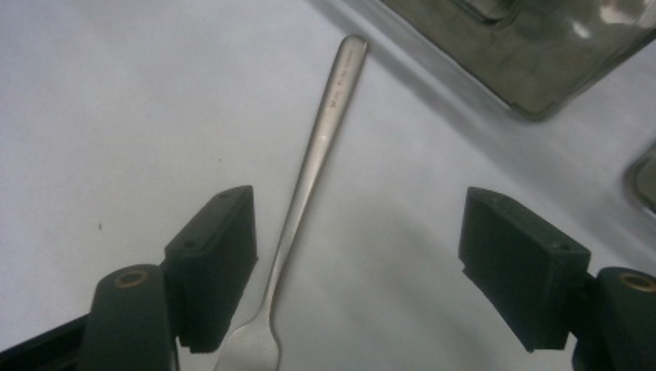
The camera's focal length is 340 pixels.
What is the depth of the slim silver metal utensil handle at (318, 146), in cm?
14.9
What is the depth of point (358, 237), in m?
0.139
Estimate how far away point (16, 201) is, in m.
0.159
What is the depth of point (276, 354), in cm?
13.3
